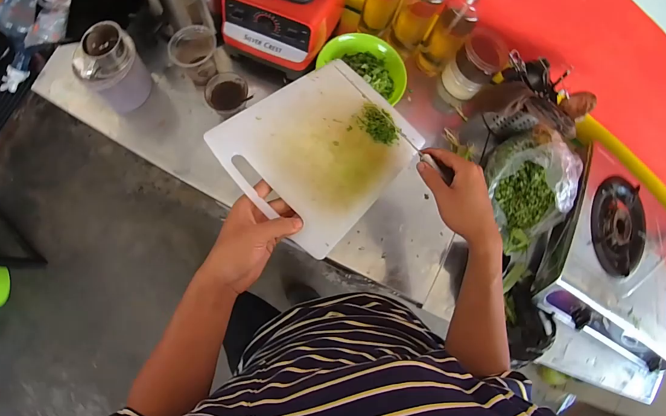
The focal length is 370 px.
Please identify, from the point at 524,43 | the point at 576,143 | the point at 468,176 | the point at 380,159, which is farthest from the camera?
the point at 576,143

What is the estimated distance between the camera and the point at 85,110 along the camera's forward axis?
635mm

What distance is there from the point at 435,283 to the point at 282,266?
826mm

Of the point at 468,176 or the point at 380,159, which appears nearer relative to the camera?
the point at 468,176

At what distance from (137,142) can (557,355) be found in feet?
3.317

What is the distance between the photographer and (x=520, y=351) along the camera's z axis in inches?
24.18

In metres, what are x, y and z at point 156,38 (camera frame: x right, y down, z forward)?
(-0.342, -0.332, 0.611)

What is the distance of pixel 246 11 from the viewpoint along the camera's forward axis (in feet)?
1.849

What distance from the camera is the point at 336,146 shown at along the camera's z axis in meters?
0.507

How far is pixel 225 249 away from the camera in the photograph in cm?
39.3

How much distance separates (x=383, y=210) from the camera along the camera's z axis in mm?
775

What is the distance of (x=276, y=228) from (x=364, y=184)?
5.89 inches

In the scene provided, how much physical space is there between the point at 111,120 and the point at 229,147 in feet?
1.287

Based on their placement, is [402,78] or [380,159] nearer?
[380,159]

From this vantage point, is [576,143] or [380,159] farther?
[576,143]

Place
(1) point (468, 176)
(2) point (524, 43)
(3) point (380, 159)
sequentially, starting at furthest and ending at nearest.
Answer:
(2) point (524, 43)
(3) point (380, 159)
(1) point (468, 176)

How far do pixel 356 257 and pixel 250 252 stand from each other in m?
0.301

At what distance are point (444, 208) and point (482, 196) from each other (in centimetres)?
5.2

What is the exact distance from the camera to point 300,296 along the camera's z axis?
1.466m

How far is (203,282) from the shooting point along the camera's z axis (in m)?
0.381

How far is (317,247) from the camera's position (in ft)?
1.433

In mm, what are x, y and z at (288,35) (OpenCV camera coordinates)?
(-70, -292, 578)

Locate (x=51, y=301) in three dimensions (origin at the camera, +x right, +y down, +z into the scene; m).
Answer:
(-1.118, 0.427, 1.160)
